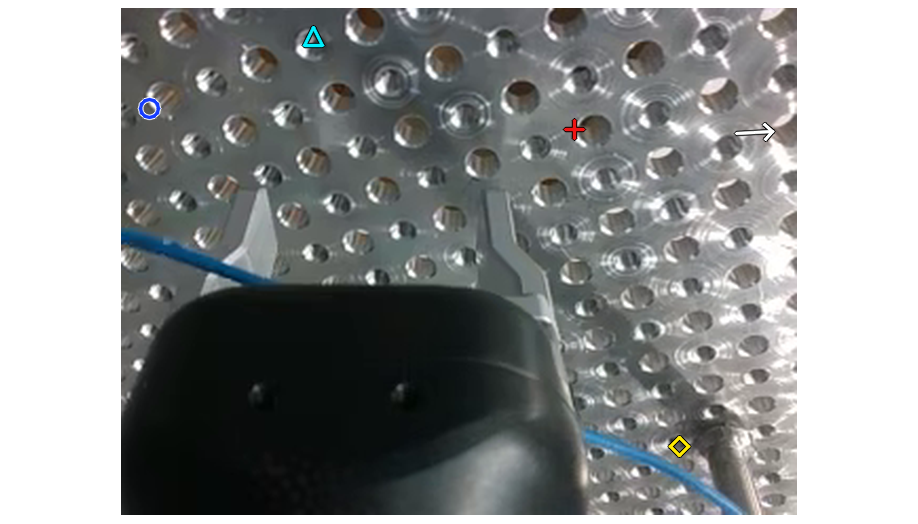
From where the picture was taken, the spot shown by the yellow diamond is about 23 cm away.
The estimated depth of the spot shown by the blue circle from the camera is 16 cm.
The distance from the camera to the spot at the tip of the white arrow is 16 cm.
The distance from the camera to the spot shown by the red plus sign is 16 cm.
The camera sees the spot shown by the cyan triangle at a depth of 15 cm.
